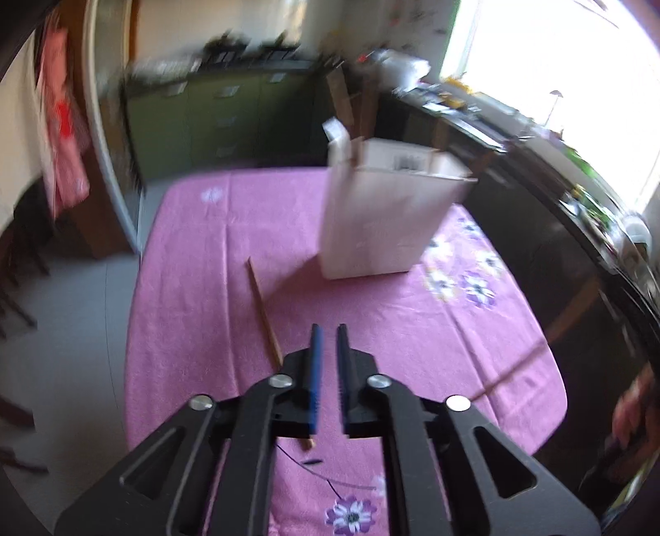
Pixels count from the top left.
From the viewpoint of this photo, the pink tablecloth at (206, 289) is 27.7 centimeters away.
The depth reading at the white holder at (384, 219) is 24.7 centimeters.
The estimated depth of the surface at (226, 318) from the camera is 25.8 centimeters.
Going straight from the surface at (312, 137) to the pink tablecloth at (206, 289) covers 177.3 centimeters.
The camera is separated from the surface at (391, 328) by 28.4 centimeters.
